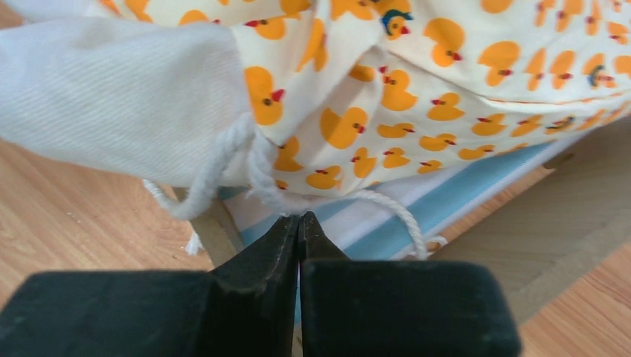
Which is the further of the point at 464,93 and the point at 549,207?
the point at 549,207

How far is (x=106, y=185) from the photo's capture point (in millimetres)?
259

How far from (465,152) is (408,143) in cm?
3.0

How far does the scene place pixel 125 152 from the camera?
98 millimetres

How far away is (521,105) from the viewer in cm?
12.7

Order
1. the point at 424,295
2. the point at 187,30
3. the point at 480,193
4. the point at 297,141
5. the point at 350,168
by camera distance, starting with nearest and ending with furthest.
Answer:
the point at 424,295, the point at 187,30, the point at 297,141, the point at 350,168, the point at 480,193

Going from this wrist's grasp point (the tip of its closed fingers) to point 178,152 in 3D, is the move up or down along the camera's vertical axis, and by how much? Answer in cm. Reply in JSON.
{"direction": "up", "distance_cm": 2.6}

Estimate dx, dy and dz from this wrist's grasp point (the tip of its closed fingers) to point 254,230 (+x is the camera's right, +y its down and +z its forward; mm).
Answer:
(-27, 12, 30)

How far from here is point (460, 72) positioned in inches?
4.51

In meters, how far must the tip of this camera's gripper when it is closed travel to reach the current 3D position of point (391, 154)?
0.055

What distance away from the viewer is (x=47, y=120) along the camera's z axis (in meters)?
0.091

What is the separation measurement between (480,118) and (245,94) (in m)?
0.098

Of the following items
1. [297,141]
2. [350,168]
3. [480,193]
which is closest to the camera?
[297,141]

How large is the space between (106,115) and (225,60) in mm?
37

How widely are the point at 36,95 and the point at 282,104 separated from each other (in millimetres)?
70

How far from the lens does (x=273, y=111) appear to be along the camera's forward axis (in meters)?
0.080

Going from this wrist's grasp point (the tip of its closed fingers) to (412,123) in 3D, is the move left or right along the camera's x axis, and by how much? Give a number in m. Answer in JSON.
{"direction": "right", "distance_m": 0.049}

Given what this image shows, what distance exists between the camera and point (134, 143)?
9.5cm

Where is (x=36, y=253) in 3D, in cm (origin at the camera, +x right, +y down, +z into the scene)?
(-21.2, 5.9, 24.3)

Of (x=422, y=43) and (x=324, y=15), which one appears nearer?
(x=324, y=15)

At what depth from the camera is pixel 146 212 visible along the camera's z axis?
26.0cm

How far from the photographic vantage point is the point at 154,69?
82mm

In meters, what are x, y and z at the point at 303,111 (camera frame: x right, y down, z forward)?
(-0.002, -0.017, 0.083)

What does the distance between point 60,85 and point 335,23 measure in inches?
2.98

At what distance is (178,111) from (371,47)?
0.189 feet

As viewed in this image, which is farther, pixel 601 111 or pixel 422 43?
pixel 601 111

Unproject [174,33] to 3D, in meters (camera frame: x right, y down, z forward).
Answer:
(-0.035, -0.037, 0.081)
